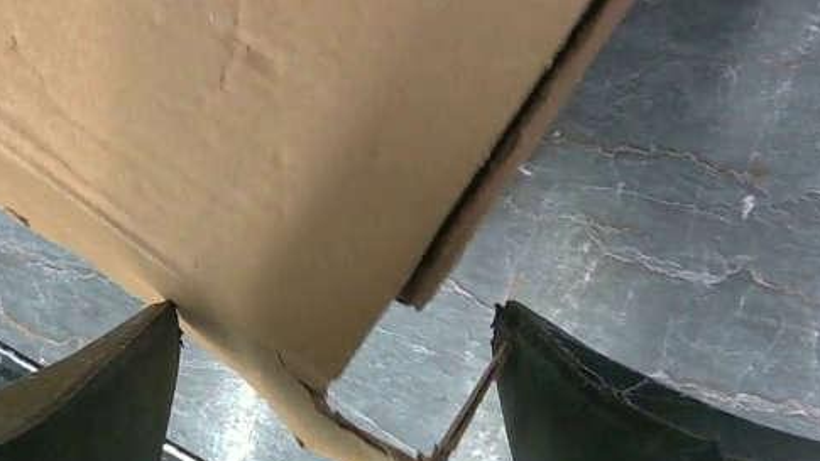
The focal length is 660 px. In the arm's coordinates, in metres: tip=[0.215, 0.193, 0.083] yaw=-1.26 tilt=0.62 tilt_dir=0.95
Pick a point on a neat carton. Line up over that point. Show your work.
Neat carton: at (252, 68)
Spot straight below the gripper: (333, 318)
Offset right in the picture ≈ -0.007 m
Offset up in the picture ≈ 0.057 m
Picture right, in the arm's axes = (cos(yaw), sin(yaw)) = (cos(-1.26), sin(-1.26)) = (0.306, -0.952)
Picture up, in the arm's axes = (-sin(yaw), cos(yaw)) = (0.952, 0.306)
Move = offset right × picture right + offset up × picture up = -0.007 × (0.306, -0.952) + 0.057 × (0.952, 0.306) = (0.052, 0.024) m
Goal = tip + move = (0.215, 0.193) + (0.052, 0.024) = (0.267, 0.217) m
Length of the move = √(0.052² + 0.024²) = 0.057 m
Lined up already (within 0.02 m)? 0.057 ≥ 0.02, so no
